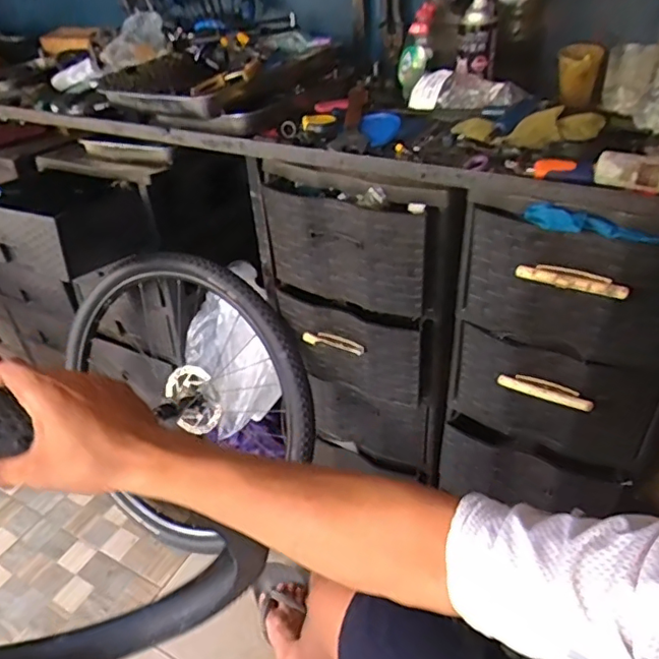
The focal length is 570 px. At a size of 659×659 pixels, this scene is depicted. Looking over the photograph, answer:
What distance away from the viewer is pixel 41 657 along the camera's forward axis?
81.3 cm

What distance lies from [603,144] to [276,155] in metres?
0.48

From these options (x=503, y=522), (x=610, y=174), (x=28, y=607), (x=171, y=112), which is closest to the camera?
(x=503, y=522)

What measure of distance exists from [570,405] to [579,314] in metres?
0.15

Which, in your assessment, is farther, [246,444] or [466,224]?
[246,444]

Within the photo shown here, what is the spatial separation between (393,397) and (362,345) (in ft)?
0.41

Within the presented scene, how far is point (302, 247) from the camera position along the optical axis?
96.5cm

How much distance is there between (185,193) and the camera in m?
1.27

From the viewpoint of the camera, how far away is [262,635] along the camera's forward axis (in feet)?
3.73

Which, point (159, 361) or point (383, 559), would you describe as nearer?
point (383, 559)

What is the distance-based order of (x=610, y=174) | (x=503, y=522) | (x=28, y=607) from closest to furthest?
(x=503, y=522), (x=610, y=174), (x=28, y=607)

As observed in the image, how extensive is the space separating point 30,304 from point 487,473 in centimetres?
135.8

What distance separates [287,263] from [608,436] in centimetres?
60.5

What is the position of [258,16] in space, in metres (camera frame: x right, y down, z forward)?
(-0.152, -0.673, 1.222)

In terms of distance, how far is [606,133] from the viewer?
779 millimetres

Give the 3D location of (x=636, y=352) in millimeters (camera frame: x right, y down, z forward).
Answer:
(429, 32, 795)

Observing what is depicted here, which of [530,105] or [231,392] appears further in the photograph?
[231,392]

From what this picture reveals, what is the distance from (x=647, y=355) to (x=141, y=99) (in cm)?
87.6

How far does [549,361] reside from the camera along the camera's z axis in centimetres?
87.4

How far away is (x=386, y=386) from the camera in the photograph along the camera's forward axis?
3.445 ft

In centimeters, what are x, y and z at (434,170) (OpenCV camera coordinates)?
(14.3, -21.6, 77.3)

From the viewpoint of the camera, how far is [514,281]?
2.687 feet

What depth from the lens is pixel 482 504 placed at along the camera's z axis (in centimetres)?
40.4
